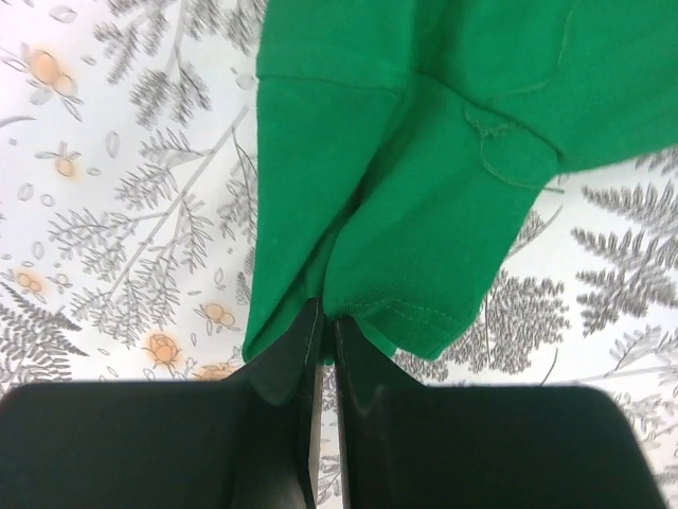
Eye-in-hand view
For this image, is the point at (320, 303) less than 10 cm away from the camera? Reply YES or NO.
NO.
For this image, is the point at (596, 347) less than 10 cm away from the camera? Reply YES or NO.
NO.
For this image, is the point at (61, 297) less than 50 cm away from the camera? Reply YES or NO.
YES.
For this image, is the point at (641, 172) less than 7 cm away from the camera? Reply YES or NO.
NO.
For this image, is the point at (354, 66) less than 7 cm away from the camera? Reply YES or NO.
NO.
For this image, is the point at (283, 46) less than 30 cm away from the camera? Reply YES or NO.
YES.
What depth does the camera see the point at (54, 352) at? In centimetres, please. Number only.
24.9
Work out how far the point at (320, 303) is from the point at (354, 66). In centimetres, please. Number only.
8.4
